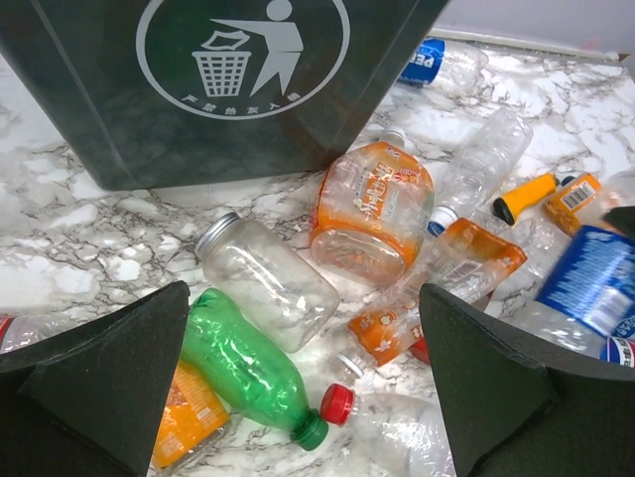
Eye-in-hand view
<question>Tell me the sideways distance I'd have to cover to line up with the green bottle. (in centimeters) Round it.</question>
<answer>Left: 5 centimeters.</answer>
